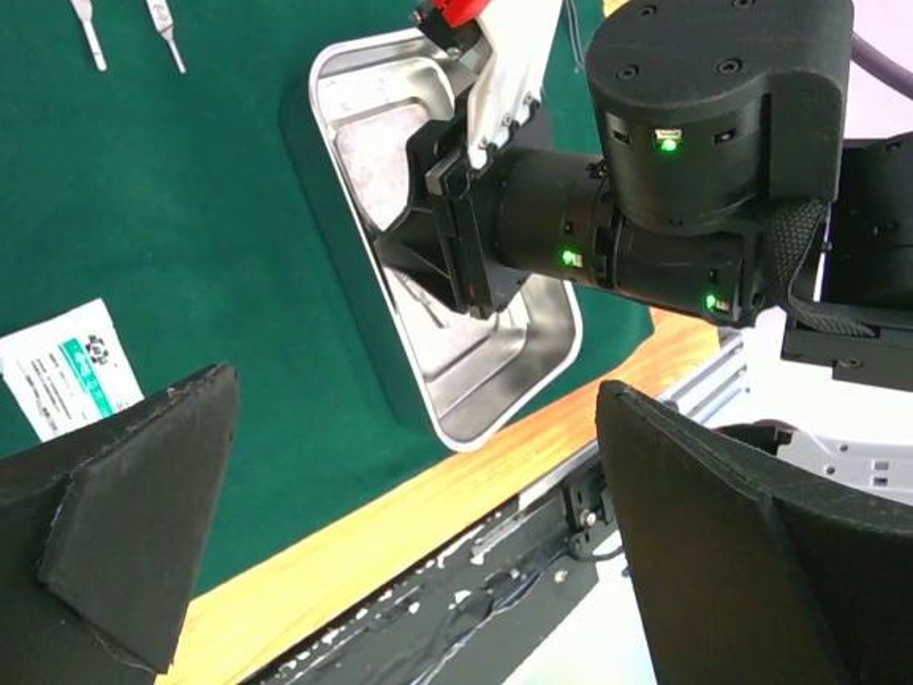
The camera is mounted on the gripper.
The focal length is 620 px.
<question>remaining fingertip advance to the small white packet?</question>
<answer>About 0.063 m</answer>
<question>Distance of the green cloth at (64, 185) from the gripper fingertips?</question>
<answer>About 0.204 m</answer>
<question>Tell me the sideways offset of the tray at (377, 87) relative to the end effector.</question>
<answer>0.030 m to the left</answer>
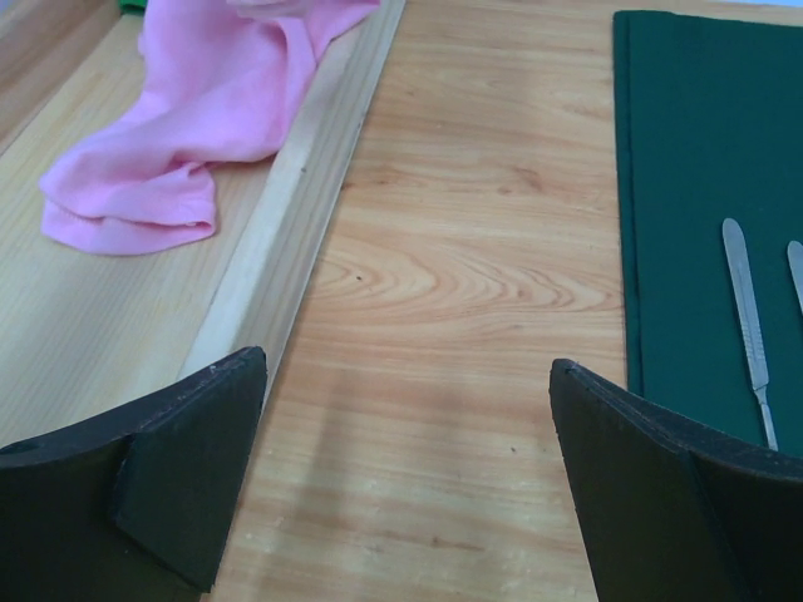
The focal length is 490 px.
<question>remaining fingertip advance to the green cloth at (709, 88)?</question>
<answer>About 0.259 m</answer>
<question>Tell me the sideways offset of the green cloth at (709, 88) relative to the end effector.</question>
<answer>0.206 m to the right</answer>
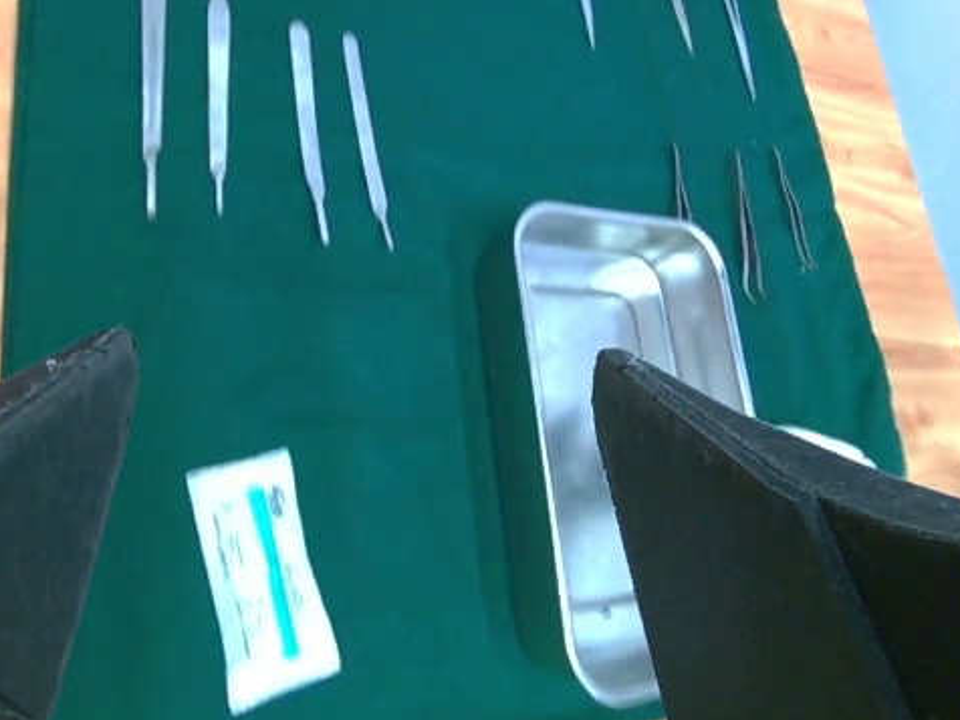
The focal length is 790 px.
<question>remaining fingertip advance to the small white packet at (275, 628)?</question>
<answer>About 0.011 m</answer>
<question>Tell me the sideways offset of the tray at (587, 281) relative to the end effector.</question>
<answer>0.129 m to the right</answer>
